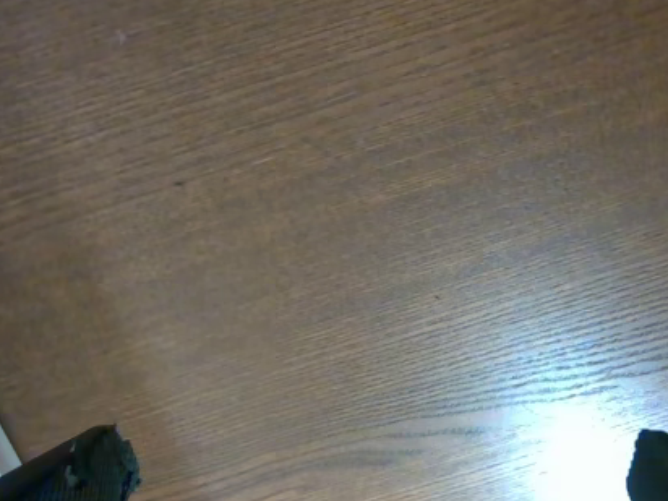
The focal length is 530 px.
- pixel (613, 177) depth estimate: 248mm
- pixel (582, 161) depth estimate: 247mm
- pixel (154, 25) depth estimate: 237mm
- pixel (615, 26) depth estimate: 235mm
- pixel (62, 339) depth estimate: 265mm
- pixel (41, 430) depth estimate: 275mm
